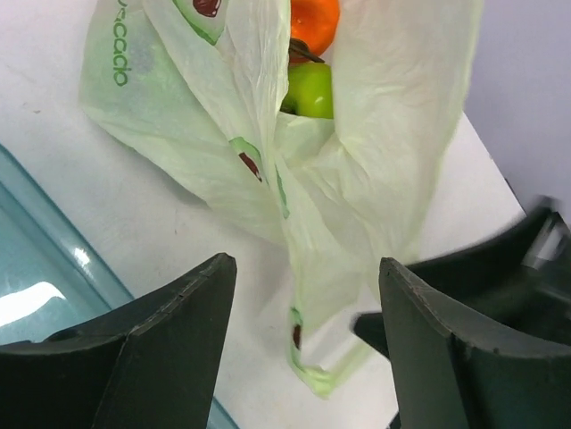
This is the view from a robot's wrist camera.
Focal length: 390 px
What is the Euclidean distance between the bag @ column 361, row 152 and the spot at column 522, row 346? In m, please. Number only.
0.232
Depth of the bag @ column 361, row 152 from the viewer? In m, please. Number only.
0.281
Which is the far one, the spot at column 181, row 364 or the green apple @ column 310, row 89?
green apple @ column 310, row 89
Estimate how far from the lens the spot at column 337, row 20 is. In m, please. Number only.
0.358
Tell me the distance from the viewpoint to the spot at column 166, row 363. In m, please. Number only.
0.088
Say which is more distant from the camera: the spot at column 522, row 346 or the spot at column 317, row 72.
spot at column 317, row 72
